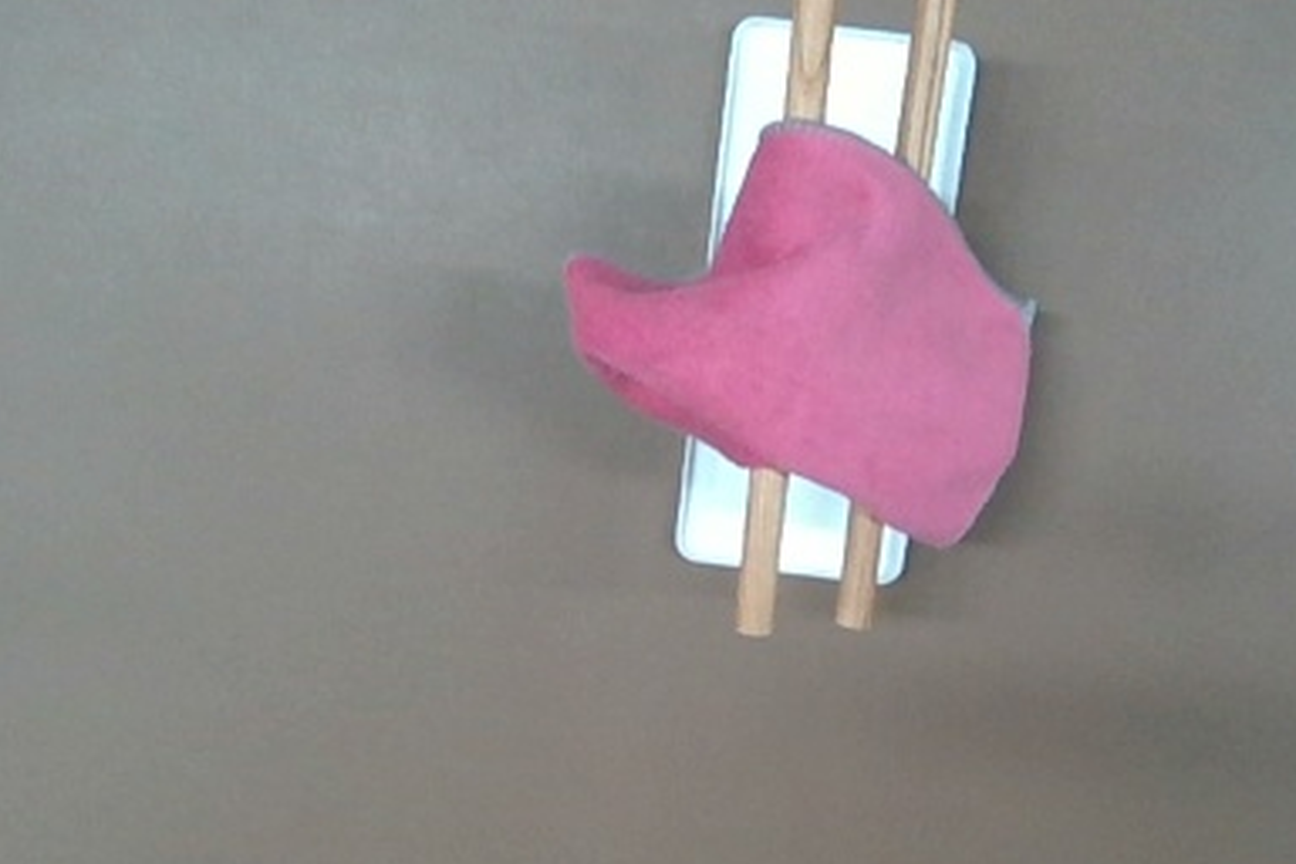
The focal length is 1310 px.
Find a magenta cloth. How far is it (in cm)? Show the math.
Location: (842, 352)
Endpoints: (739, 459), (894, 159)
Size in the image = √((894 − 739)² + (459 − 159)²) = 338 px
Real size ≈ 11.9 cm
Distance = focal length × real size / size in the image = 1310 × 11.9 / 338 = 46.1 cm
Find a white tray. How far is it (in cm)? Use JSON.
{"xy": [865, 52], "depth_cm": 56.6}
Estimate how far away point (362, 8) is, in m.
0.57
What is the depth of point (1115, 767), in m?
0.64
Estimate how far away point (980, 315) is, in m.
0.52
